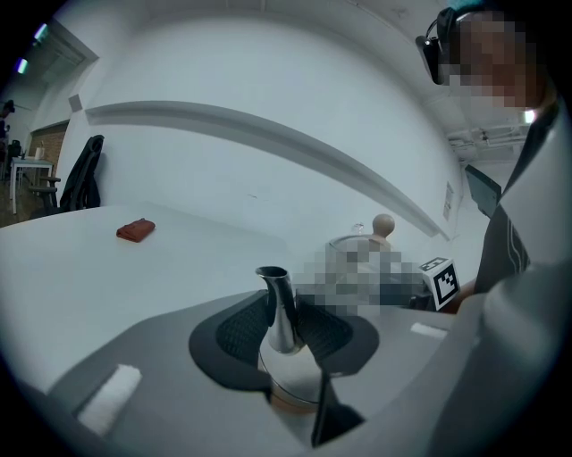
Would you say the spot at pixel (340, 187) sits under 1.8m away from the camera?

yes

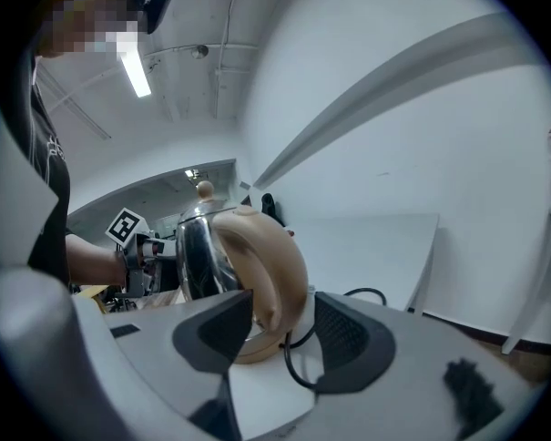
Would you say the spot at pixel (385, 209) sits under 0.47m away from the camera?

no

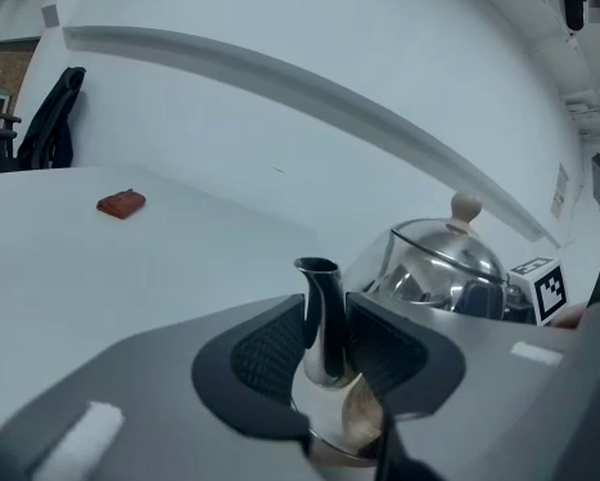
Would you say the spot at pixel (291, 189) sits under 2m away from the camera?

yes

